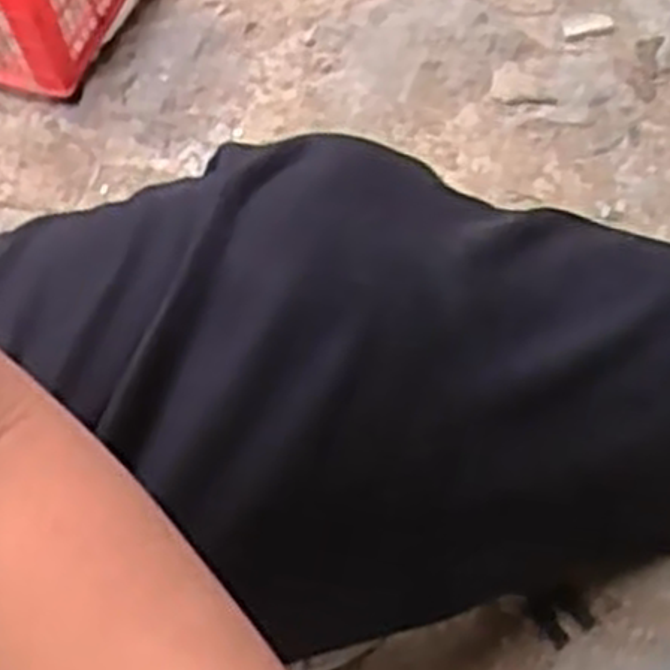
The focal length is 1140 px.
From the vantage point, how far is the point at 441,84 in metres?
0.885

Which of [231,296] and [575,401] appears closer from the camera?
[231,296]

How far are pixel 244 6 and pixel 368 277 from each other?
530 millimetres

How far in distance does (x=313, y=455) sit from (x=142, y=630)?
0.534 feet

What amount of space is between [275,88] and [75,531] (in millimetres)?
624

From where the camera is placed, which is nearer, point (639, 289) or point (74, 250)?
point (74, 250)

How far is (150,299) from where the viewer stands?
45.6 centimetres

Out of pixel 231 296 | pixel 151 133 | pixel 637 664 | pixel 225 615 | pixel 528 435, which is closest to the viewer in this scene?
pixel 225 615

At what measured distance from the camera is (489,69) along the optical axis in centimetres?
88.8

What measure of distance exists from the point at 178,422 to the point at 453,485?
14.1 centimetres

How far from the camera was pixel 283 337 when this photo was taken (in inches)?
18.44

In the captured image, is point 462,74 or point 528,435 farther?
point 462,74

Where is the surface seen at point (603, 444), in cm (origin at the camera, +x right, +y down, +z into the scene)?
(13.0, 5.3, 54.3)

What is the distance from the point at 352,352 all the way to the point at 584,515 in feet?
0.533

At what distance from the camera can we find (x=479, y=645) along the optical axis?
67.5cm

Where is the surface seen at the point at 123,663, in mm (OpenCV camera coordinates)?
(-58, 91, 321)

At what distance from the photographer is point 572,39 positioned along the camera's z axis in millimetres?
905

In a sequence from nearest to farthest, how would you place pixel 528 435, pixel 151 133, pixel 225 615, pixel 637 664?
pixel 225 615 → pixel 528 435 → pixel 637 664 → pixel 151 133

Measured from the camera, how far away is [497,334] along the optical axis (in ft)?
1.675

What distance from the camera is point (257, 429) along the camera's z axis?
0.462m

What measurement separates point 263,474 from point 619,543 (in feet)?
0.746

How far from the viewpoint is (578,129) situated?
860mm

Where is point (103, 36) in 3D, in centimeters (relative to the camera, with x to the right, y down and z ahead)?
(-18.3, -23.8, 92.9)
